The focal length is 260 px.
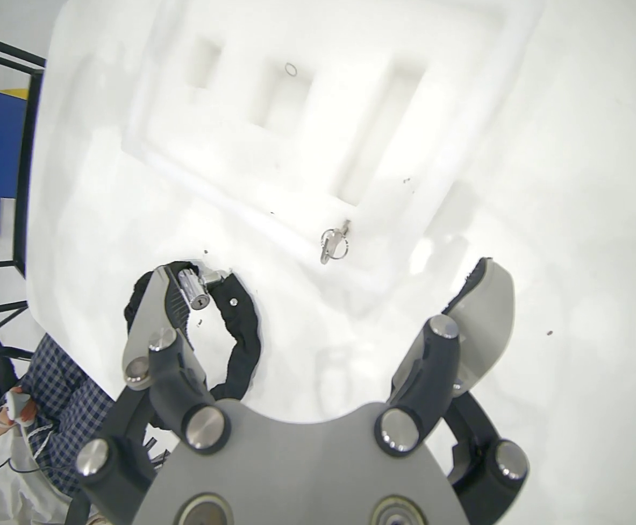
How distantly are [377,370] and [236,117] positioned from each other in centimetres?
25.3

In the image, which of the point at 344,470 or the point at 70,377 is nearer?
the point at 344,470

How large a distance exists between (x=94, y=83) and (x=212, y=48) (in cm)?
25.6

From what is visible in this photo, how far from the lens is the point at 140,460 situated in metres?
0.070

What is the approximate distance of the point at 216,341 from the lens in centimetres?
29.2

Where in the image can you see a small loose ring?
(290,69)

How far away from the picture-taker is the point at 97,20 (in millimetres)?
314

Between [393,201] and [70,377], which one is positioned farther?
[70,377]

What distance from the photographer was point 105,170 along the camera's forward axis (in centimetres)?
33.4

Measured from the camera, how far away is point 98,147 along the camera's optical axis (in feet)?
1.102

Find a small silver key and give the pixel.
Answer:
(333, 245)

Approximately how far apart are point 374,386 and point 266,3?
0.340 m

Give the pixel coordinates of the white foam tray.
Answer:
[452, 101]

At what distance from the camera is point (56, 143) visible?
0.381m

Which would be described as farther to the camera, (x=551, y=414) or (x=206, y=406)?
(x=551, y=414)

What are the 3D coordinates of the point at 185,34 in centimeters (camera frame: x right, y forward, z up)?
(-13.0, 22.6, 22.3)

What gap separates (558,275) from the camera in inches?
6.67

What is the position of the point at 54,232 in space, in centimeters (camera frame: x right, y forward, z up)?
(-45.5, 40.7, 5.0)

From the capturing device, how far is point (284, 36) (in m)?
0.191

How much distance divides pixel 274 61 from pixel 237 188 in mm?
108
